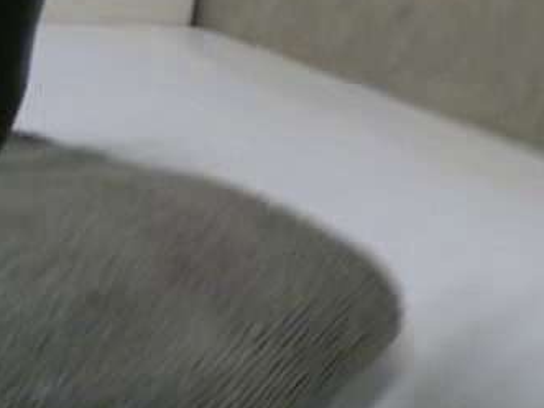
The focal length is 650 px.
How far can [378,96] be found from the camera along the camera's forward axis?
2.499ft

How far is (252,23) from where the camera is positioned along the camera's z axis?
91.3 cm

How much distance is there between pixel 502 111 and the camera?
673 mm

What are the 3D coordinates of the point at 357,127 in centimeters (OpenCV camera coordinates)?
(8.6, -7.6, 63.9)

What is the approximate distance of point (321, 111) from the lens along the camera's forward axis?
26.44 inches

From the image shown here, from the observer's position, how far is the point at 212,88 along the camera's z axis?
26.66 inches

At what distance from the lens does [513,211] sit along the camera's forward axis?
0.50 meters

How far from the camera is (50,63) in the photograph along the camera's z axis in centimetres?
67.1

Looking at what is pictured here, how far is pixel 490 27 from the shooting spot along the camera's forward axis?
2.176 feet

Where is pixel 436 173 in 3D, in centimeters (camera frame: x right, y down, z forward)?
(14.5, -2.7, 55.8)

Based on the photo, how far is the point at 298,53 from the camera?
0.86 metres
